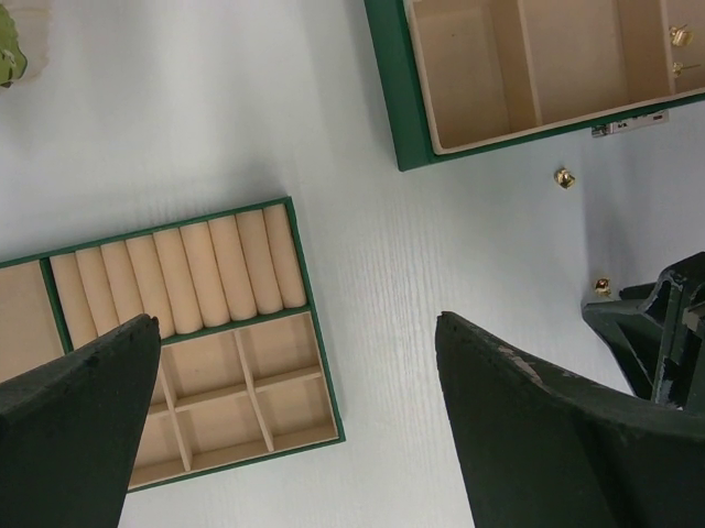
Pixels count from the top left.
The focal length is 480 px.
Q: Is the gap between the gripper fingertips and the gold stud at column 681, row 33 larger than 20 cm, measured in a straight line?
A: yes
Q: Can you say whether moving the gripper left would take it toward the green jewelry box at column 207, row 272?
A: yes
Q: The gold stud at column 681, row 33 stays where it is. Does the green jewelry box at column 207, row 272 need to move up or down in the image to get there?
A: up
